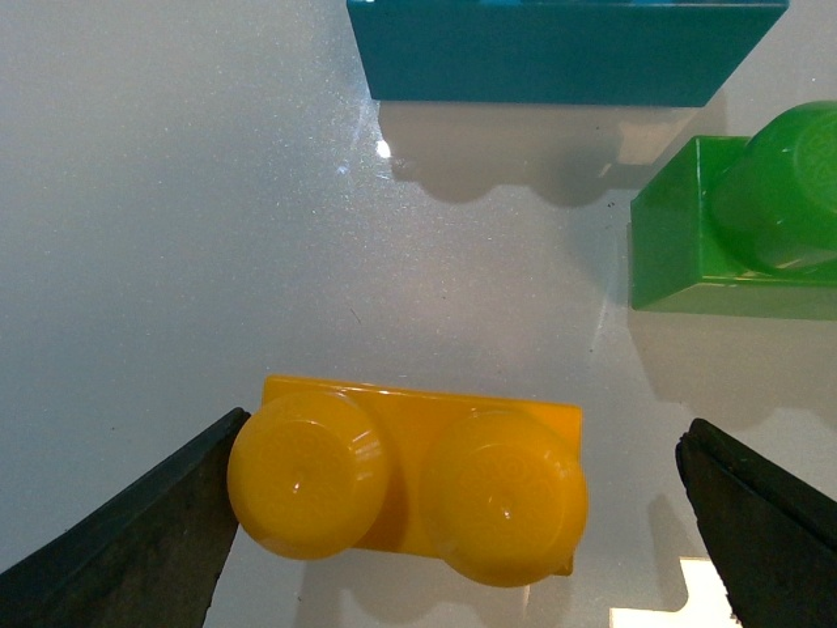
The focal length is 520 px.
the yellow block located at (466, 480) separation from fingertips:
0.026 metres
